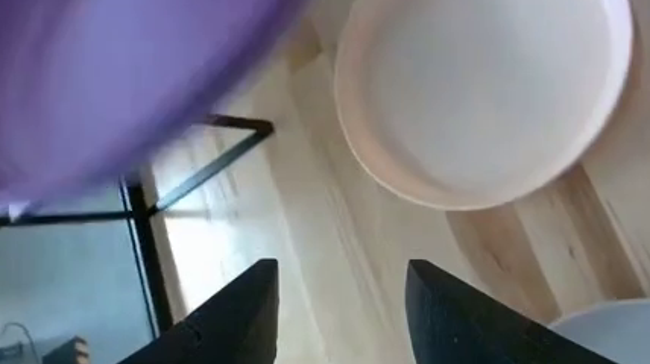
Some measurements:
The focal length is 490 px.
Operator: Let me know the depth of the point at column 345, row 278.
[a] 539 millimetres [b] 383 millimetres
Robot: [b]
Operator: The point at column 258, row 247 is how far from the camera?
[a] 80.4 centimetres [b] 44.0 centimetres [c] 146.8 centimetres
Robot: [b]
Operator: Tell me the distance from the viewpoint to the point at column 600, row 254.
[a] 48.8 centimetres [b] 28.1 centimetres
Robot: [b]
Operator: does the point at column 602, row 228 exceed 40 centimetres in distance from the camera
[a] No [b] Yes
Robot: [a]
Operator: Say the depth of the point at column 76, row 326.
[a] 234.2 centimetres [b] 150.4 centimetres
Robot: [a]
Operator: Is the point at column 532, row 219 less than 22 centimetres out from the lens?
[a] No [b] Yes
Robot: [a]
